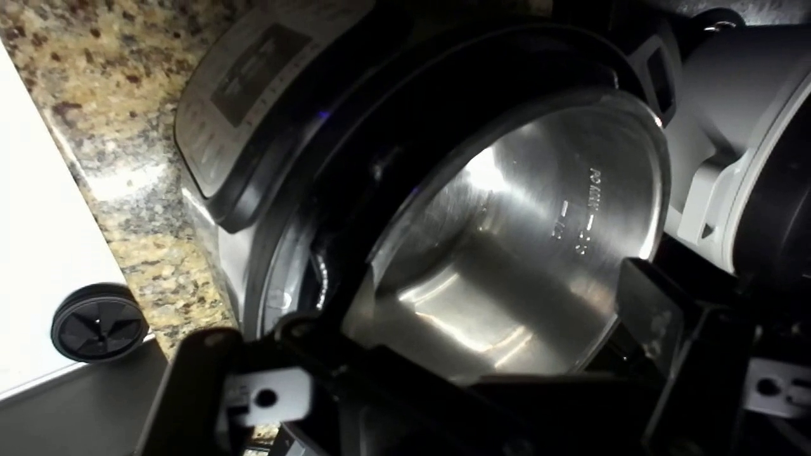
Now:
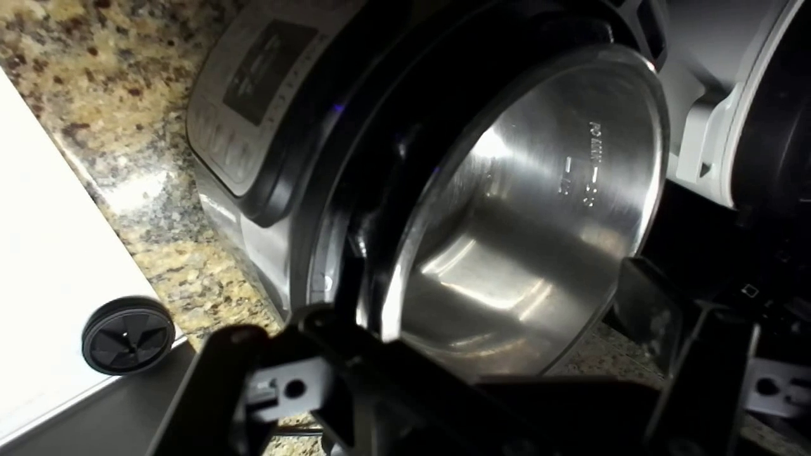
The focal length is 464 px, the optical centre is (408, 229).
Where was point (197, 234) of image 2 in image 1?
[179, 229]
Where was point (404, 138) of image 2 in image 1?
[381, 160]
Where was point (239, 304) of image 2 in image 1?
[213, 307]
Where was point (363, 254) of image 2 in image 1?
[324, 276]
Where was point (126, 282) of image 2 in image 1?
[100, 269]
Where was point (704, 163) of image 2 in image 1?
[708, 225]
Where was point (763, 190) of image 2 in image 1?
[765, 261]
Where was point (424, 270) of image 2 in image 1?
[402, 297]
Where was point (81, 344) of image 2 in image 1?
[51, 325]
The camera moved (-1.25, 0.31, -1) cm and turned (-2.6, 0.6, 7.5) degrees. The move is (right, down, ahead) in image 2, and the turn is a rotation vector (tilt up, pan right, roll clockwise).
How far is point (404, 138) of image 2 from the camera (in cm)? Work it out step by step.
In image 1: (381, 160)
Lens distortion: small
Corrected for the turn = (381, 160) rotated by (2.6, -0.6, -7.5) degrees = (366, 143)
Shift in x = 366 − 404 = -38 px
Pixels from centre = 366 − 408 = -42 px
Depth = (focal length × move right − pixels from centre × move ahead) ÷ shift = (464 × (-1.25) − (-42) × (-1)) ÷ (-38) = (-580 − 42) ÷ (-38) = -622 ÷ (-38) = 16.4 cm
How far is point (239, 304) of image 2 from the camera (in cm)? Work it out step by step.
In image 1: (213, 307)
Lens distortion: small
Corrected for the turn = (213, 307) rotated by (2.6, -0.6, -7.5) degrees = (219, 311)
Shift in x = 219 − 239 = -20 px
Pixels from centre = 219 − 408 = -189 px
Depth = (focal length × move right − pixels from centre × move ahead) ÷ shift = (464 × (-1.25) − (-189) × (-1)) ÷ (-20) = (-580 − 189) ÷ (-20) = -769 ÷ (-20) = 38.5 cm
